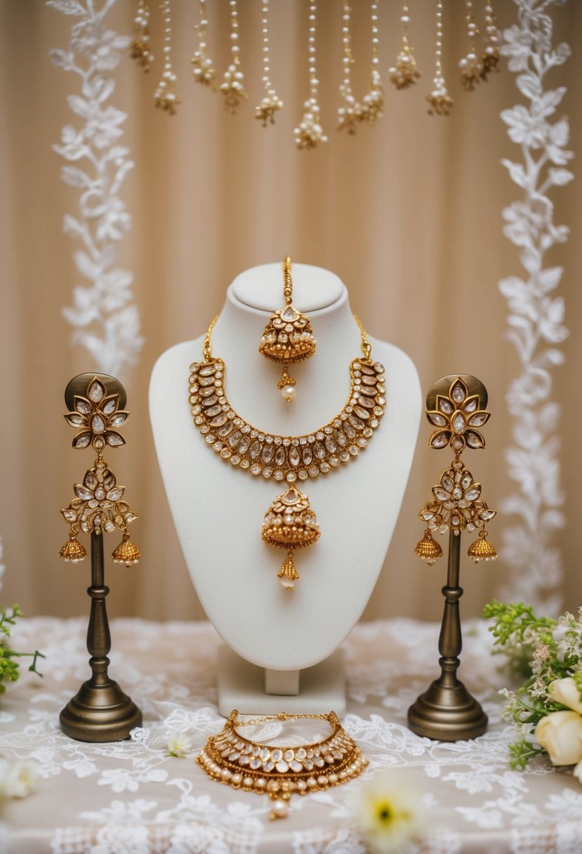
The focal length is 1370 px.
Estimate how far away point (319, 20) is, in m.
1.042
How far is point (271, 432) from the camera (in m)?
0.892
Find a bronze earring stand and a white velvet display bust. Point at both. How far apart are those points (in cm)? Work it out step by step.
Bronze earring stand: pixel (95, 519), depth ≈ 87.4 cm
White velvet display bust: pixel (246, 499), depth ≈ 88.5 cm
Offset across the image ≈ 9.6 cm
Depth offset = 88.5 − 87.4 = 1.1 cm
Total distance = √(offset across the image² + depth offset²) = √(9.6² + 1.1²) = 9.7 cm
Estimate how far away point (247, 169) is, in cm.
106.7
